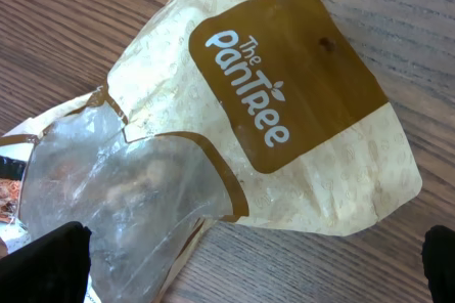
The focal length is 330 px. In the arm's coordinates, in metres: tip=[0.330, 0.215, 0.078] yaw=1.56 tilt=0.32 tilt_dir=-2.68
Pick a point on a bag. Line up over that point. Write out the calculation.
Bag: at (278, 100)
Where the gripper would land: (277, 198)
Offset right in the image ≈ 0.000 m
Offset up in the image ≈ 0.036 m
Image right, in the arm's axes = (cos(yaw), sin(yaw)) = (cos(1.56), sin(1.56)) = (0.011, 1.000)
Image up, in the arm's axes = (-sin(yaw), cos(yaw)) = (-1.000, 0.011)
Move = offset right · image right + offset up · image up = 0.000 · (0.011, 1.000) + 0.036 · (-1.000, 0.011) = (-0.036, 0.000) m
New position = tip + move = (0.330, 0.215) + (-0.036, 0.000) = (0.294, 0.215) m
Distance to move = √((-0.036)² + 0.000²) = 0.036 m
Already lined up (within 0.02 m)? 0.036 ≥ 0.02, so no
